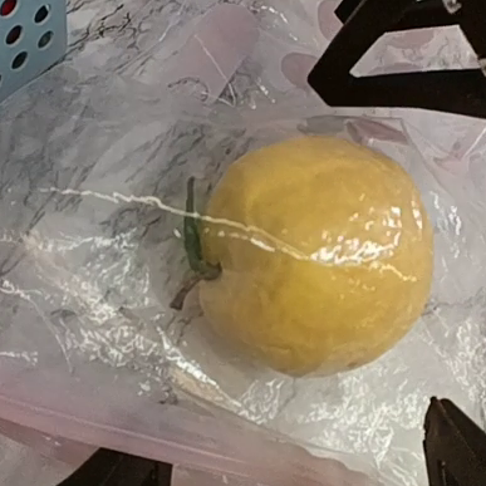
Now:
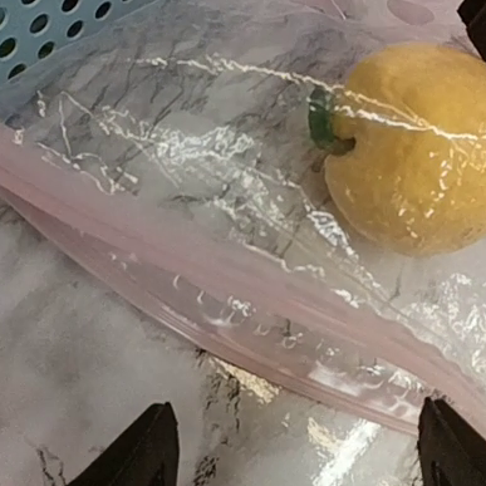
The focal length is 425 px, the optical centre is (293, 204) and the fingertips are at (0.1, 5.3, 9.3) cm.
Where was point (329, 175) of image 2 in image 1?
[202, 300]
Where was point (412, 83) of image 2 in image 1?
[280, 199]
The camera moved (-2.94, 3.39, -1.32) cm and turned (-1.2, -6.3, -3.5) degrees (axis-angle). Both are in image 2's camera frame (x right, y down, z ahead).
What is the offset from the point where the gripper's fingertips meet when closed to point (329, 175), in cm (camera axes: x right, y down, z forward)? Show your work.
In image 1: (202, 300)
Lens distortion: small
With the camera's turn undone = (202, 300) rotated by (1.2, 6.3, 3.5) degrees = (245, 285)
Shift in y = 285 − 175 = 110 px
Pixels from centre = 285 − 204 = 81 px
Depth = (focal length × move down − pixels from centre × move ahead) / shift = (425 × 3.39 − 81 × (-1.32)) / 110 = (1440.75 − (-106.92)) / 110 = 1547.67 / 110 = 14.1 cm
Right of the camera = (x − centre x) × depth / focal length = (329 − 293) × 14.1 / 425 = 1.2 cm
Down from the camera = (y − centre y) × depth / focal length = (175 − 204) × 14.1 / 425 = -1.0 cm
From the fingertips = (right, down, depth) − fingertips = (1.2, -1.0, 14.1) − (0.1, 5.3, 9.3) = (1.1, -6.3, 4.8) cm
Is that point where the fingertips would close? no
